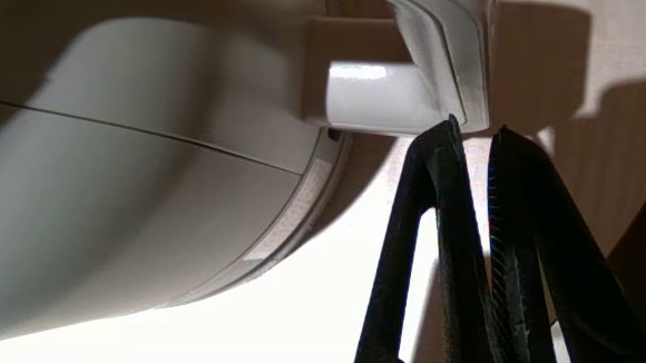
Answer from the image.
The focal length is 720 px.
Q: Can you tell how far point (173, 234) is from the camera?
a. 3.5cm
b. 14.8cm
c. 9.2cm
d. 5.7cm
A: b.
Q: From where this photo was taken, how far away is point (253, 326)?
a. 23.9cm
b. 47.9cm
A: a.
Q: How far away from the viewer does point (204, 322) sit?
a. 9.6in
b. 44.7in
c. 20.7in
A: a.
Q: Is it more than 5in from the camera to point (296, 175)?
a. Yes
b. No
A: a.
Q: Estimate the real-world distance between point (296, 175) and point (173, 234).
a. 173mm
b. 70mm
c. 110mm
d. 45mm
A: d.
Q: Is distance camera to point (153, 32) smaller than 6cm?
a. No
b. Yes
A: a.
